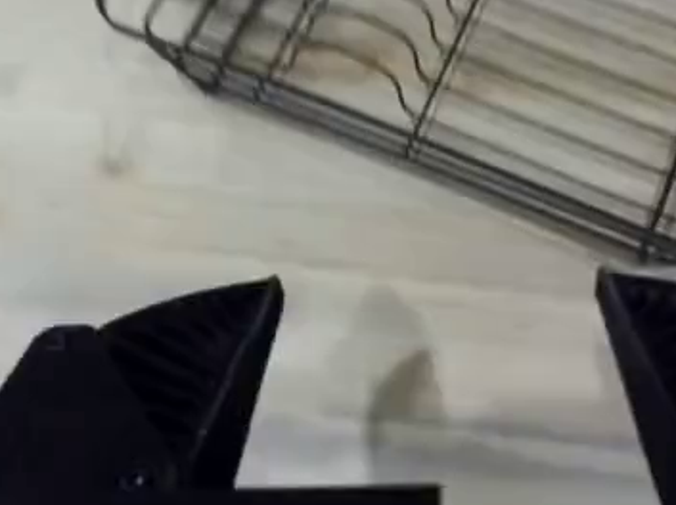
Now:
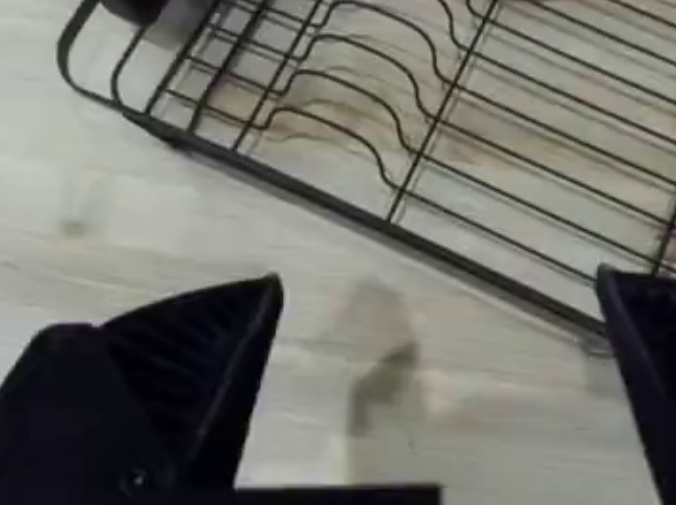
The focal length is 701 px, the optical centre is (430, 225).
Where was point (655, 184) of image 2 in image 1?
[667, 106]
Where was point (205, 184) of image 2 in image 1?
[236, 123]
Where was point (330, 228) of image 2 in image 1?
[355, 159]
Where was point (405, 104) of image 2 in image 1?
[422, 39]
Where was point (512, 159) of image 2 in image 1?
[526, 88]
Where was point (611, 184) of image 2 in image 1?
[623, 107]
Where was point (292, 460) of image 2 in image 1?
[327, 373]
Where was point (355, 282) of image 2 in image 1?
[380, 209]
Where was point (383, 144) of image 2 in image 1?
[403, 75]
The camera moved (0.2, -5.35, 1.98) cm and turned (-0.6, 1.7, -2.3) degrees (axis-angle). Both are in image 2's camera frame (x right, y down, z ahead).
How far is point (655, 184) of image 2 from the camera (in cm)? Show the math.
Same point in image 1: (667, 106)
Lens distortion: small
Corrected for the turn = (667, 106) rotated by (0.6, -1.7, 2.3) degrees = (649, 109)
Disparity in y = 109 - 184 = -75 px
Pixels from centre = 109 - 225 = -116 px
Depth = (focal length × move down - pixels from centre × move ahead) / disparity = (701 × (-5.35) - (-116) × 1.98) / (-75) = (-3750.35 - (-229.68)) / (-75) = -3520.67 / (-75) = 46.9 cm
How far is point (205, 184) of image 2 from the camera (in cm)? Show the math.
Same point in image 1: (236, 123)
Lens distortion: small
Corrected for the turn = (236, 123) rotated by (0.6, -1.7, 2.3) degrees = (218, 106)
Disparity in y = 106 - 184 = -78 px
Pixels from centre = 106 - 225 = -119 px
Depth = (focal length × move down - pixels from centre × move ahead) / disparity = (701 × (-5.35) - (-119) × 1.98) / (-78) = (-3750.35 - (-235.62)) / (-78) = -3514.73 / (-78) = 45.1 cm
